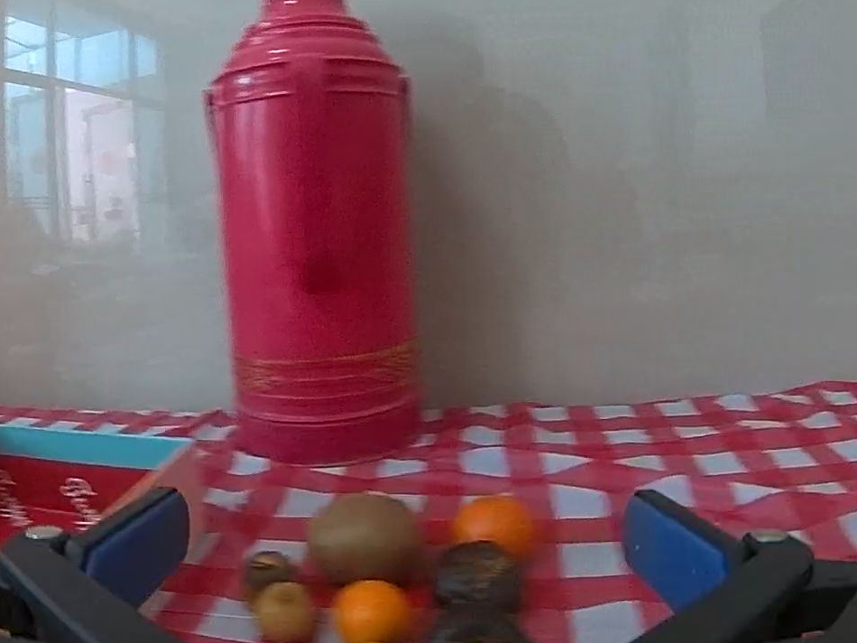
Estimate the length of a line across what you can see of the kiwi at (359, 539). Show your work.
True size ≈ 5.5 cm
Edge pixels: (308, 539), (422, 539)
Size in pixels = 422 - 308 = 114 px
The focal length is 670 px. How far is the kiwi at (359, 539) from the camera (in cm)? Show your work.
Distance from the camera = focal length × true size / size in pixels = 670 × 5.5 / 114 = 32.3 cm
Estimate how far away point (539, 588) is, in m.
0.300
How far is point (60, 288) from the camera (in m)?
0.645
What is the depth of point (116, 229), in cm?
62.4
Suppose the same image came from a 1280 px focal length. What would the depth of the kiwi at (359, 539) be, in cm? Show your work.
Distance from the camera = focal length × true size / size in pixels = 1280 × 5.5 / 114 = 61.8 cm
